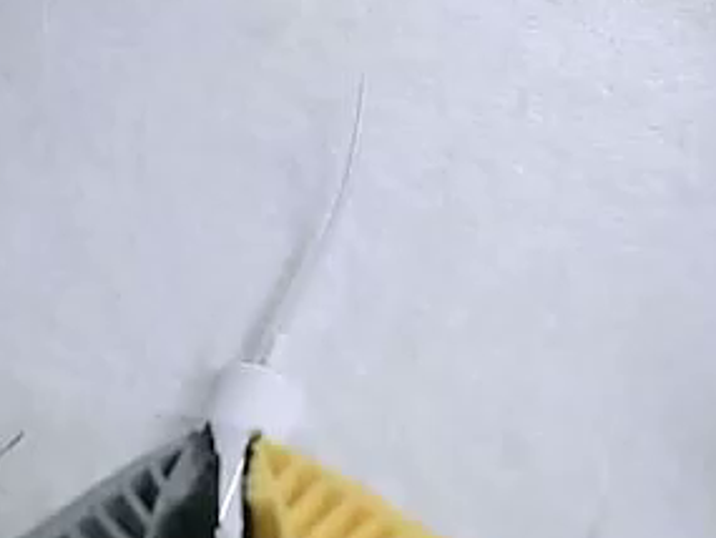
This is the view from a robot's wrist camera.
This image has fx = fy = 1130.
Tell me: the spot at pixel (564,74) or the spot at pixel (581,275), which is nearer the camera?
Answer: spot at pixel (581,275)
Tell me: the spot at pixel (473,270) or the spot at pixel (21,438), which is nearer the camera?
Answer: spot at pixel (21,438)
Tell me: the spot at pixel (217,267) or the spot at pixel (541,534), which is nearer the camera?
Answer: spot at pixel (541,534)
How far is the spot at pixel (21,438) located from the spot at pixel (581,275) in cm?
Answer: 14.9
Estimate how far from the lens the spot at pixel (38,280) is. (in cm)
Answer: 29.3
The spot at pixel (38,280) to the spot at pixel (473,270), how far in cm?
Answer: 11.5
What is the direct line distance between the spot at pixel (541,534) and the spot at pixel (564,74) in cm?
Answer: 16.3
